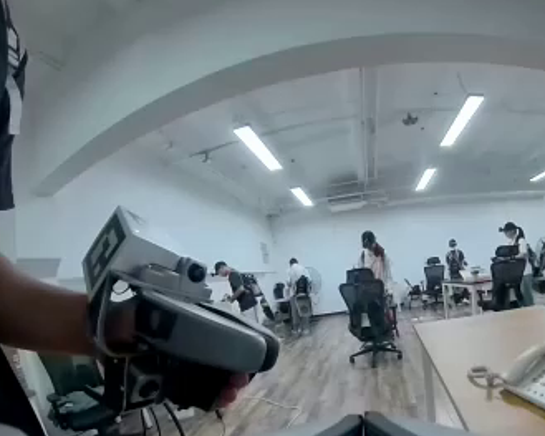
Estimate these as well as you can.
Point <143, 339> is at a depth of 18.5 cm.
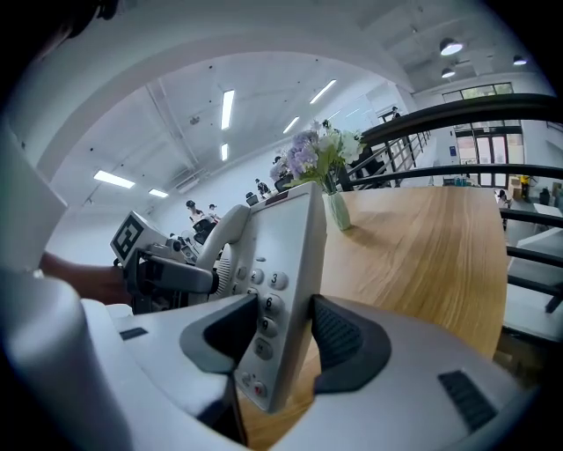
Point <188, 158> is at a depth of 352.3 cm.
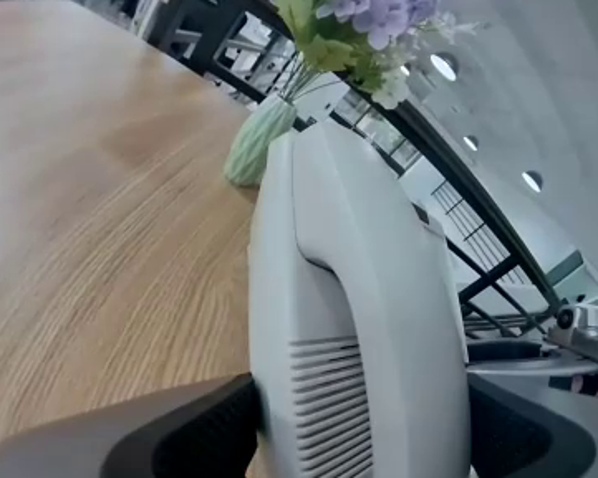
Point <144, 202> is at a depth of 23.7 cm.
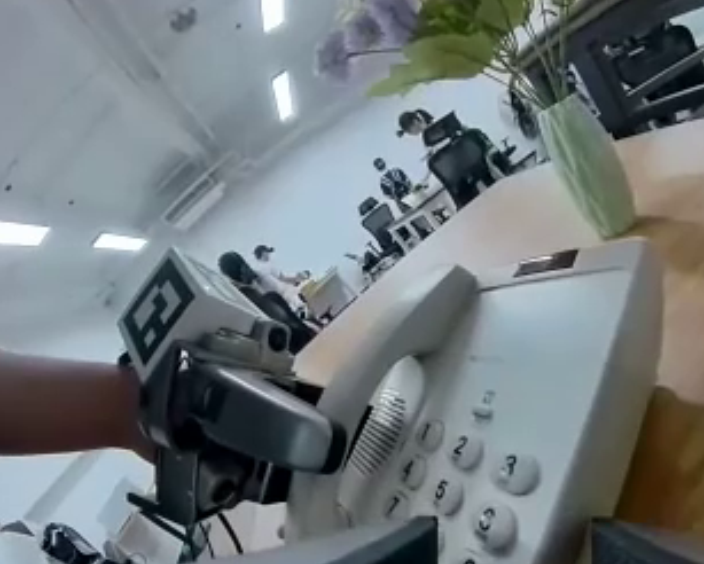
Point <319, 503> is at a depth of 16.1 cm.
